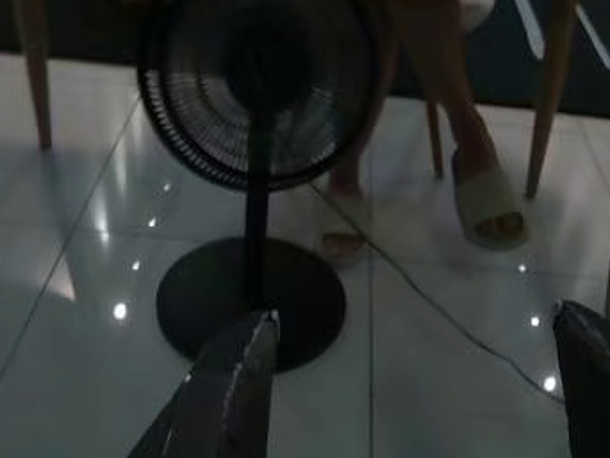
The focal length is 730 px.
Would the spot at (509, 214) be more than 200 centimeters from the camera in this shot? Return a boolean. false
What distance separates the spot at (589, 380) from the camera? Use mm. That's 92 millimeters.
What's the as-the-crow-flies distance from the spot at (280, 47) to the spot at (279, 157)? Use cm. Looks like 15.2 centimeters.
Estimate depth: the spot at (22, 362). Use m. Somewhere near 1.147 meters.
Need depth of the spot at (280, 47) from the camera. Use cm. Estimated at 94.3 centimeters.
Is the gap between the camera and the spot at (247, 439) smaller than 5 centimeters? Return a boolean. false
